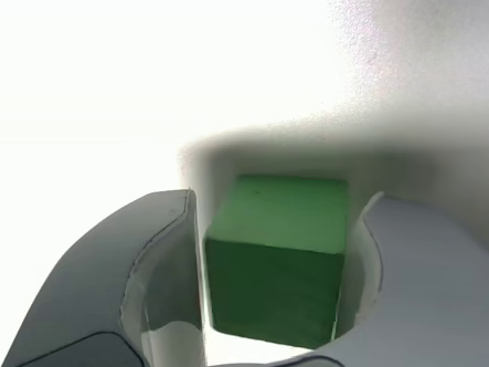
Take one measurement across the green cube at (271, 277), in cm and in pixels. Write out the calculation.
True span ≈ 5.3 cm
Endpoints: (266, 339), (280, 176)
Span in the image = √((280 − 266)² + (339 − 176)²) = 164 px
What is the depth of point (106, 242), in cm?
9.8
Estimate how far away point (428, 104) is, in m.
0.12
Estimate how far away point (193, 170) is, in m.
0.16
